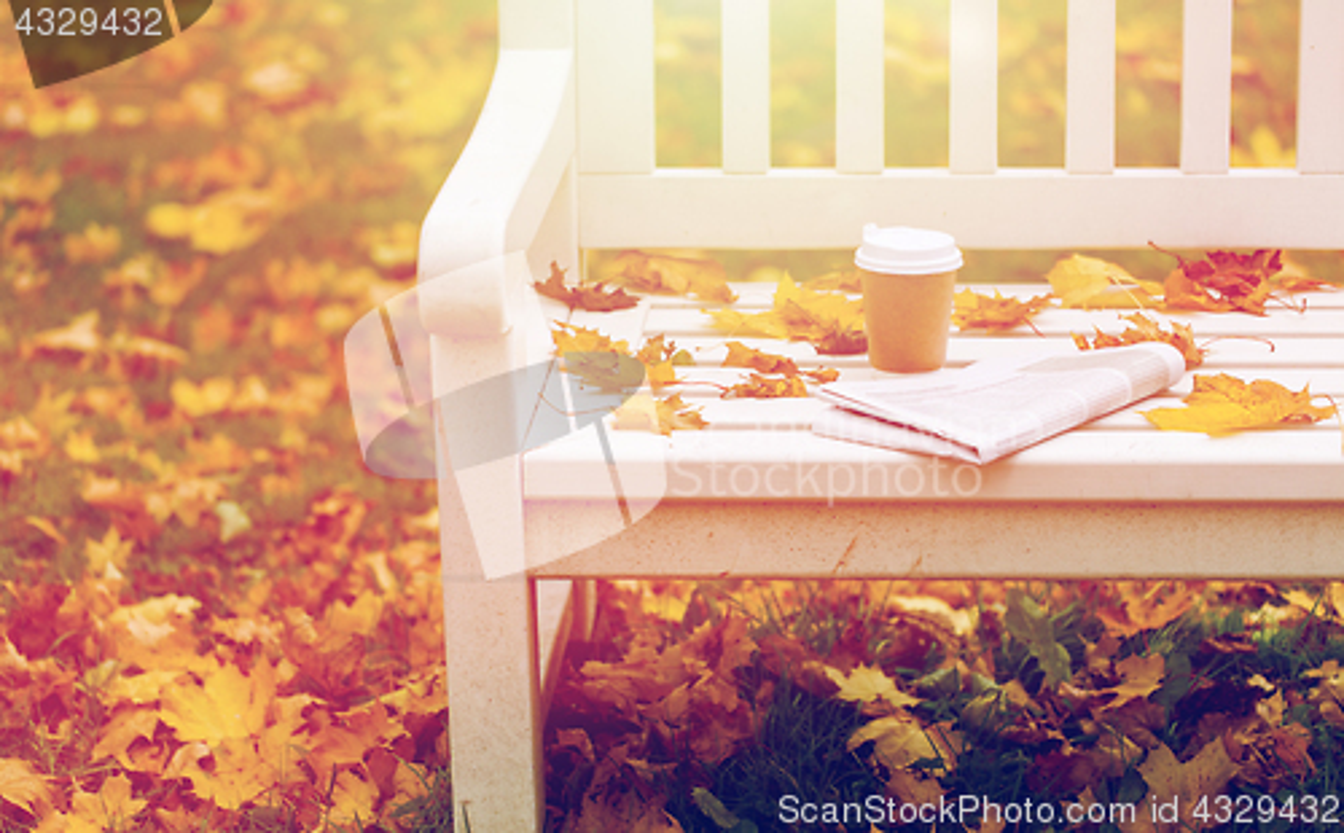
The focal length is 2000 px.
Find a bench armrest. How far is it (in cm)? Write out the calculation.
Location: (498, 194)
Opposite edges: (444, 334), (552, 49)
Apparent span = √((552 - 444)² + (334 - 49)²) = 305 px
Real span ≈ 24.1 cm
Depth = focal length · real span / apparent span = 2000 · 24.1 / 305 = 158.0 cm
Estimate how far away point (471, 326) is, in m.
1.506
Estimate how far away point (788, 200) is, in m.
2.123
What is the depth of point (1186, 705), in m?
1.978
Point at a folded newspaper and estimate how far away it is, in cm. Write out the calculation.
Location: (995, 401)
Opposite edges: (813, 428), (1184, 372)
Apparent span = √((1184 - 813)² + (428 - 372)²) = 375 px
Real span ≈ 28.9 cm
Depth = focal length · real span / apparent span = 2000 · 28.9 / 375 = 154.1 cm
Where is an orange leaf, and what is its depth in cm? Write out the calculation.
Location: (1237, 407)
Opposite edges: (1143, 412), (1334, 409)
Apparent span = √((1334 - 1143)² + (412 - 409)²) = 191 px
Real span ≈ 14.7 cm
Depth = focal length · real span / apparent span = 2000 · 14.7 / 191 = 153.9 cm
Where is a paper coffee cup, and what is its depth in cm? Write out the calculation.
Location: (907, 296)
Opposite edges: (904, 227), (907, 372)
Apparent span = √((907 - 904)² + (372 - 227)²) = 145 px
Real span ≈ 11.9 cm
Depth = focal length · real span / apparent span = 2000 · 11.9 / 145 = 164.1 cm
